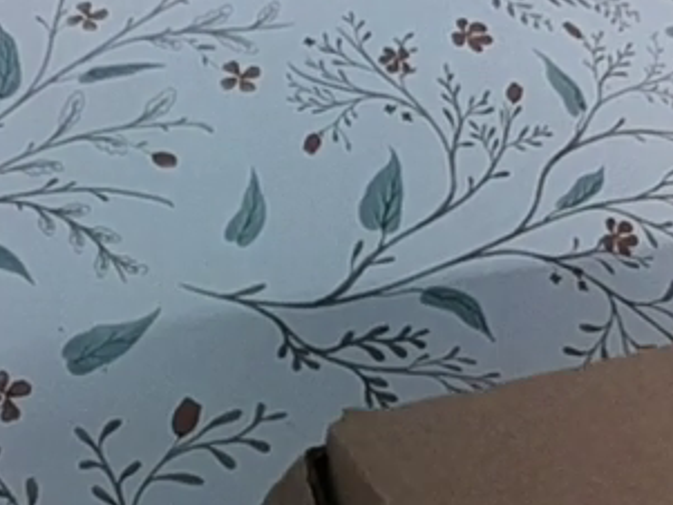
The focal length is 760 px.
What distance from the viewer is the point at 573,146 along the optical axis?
0.277 m

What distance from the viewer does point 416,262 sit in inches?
9.67

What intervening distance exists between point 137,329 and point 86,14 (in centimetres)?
12.3

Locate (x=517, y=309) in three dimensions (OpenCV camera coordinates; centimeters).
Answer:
(6.0, 1.8, 24.6)

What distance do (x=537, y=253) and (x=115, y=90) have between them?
15.5 cm

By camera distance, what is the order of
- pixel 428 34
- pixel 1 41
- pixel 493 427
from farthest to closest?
pixel 428 34
pixel 1 41
pixel 493 427

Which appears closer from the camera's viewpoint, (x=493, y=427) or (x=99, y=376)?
(x=493, y=427)

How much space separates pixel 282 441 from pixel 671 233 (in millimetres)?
166

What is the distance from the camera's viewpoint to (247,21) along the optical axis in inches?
10.71

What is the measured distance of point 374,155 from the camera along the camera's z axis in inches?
10.18

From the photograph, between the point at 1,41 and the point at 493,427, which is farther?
the point at 1,41

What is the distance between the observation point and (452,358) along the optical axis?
0.235 metres

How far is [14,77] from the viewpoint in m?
0.247

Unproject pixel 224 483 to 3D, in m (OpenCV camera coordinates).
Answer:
(-0.032, 0.065, 0.207)

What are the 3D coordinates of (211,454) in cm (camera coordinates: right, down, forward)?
(-3.6, 5.8, 21.0)

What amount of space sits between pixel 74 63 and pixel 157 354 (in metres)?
0.110

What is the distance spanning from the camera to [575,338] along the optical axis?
0.246m

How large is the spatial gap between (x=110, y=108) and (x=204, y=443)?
11.7cm

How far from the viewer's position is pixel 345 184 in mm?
252

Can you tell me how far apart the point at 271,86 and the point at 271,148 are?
0.026m

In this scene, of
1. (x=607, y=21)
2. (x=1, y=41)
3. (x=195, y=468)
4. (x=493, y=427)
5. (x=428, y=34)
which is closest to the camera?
(x=493, y=427)

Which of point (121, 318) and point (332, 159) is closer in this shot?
point (121, 318)

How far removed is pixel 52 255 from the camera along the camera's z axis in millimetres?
225
